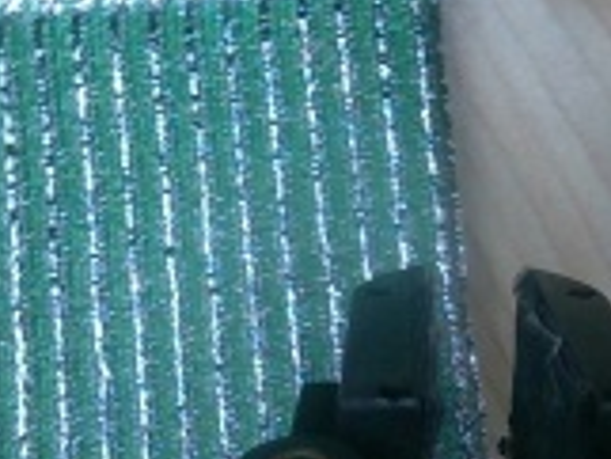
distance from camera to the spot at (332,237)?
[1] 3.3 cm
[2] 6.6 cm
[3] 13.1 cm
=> 3
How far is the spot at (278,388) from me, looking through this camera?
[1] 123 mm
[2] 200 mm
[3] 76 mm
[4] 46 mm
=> 1
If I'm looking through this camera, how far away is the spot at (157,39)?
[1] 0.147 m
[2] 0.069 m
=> 1
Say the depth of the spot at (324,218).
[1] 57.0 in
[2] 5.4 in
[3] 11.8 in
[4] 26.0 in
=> 2
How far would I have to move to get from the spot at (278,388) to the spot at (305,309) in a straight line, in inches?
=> 0.5 in
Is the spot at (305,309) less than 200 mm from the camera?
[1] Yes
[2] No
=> 1
